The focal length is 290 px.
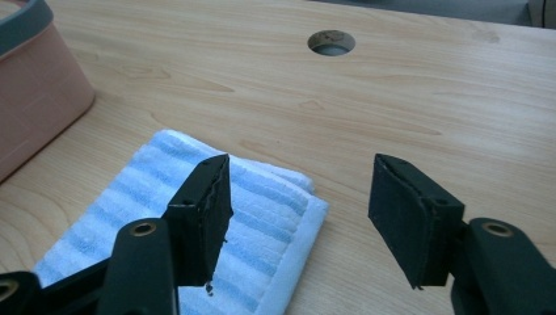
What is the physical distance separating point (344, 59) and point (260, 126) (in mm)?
116

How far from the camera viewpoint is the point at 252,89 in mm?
260

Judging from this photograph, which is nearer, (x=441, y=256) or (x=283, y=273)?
(x=441, y=256)

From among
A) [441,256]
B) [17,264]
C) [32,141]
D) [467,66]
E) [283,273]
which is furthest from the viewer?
[467,66]

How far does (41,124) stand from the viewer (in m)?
0.221

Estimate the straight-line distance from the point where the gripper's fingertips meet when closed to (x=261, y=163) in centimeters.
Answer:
7.9

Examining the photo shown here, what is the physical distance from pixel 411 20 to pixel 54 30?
33.7 centimetres

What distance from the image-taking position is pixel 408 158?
0.202 meters

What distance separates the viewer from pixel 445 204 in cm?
6.9

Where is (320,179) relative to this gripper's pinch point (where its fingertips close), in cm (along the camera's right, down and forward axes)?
(2.1, 0.9, 8.4)

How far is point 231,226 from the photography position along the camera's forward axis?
0.160 metres

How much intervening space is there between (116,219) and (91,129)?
119mm

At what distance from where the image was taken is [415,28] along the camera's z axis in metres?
0.305

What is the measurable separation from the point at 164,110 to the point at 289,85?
113 mm

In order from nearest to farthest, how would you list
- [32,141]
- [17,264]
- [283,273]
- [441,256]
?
[441,256]
[283,273]
[17,264]
[32,141]

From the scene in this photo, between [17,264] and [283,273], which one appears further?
[17,264]

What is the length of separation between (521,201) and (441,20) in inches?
8.85

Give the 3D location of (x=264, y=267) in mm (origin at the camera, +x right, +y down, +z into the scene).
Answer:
(-7, 56, 144)

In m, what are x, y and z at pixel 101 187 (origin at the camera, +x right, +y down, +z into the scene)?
(-0.127, 0.022, 0.205)

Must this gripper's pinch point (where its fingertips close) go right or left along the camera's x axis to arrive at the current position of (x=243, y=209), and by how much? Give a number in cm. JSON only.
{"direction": "left", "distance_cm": 2.8}

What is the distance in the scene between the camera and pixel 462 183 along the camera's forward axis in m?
0.187

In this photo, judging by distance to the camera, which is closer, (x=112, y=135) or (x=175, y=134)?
(x=175, y=134)

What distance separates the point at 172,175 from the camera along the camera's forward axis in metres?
0.179

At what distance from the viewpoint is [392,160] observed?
9.4 centimetres

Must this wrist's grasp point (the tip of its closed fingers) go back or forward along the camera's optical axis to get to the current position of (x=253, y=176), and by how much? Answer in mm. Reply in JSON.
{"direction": "forward", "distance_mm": 60}

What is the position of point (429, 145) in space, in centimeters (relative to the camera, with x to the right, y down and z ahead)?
(11.2, -0.9, 20.8)

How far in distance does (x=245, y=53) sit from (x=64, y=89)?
164 millimetres
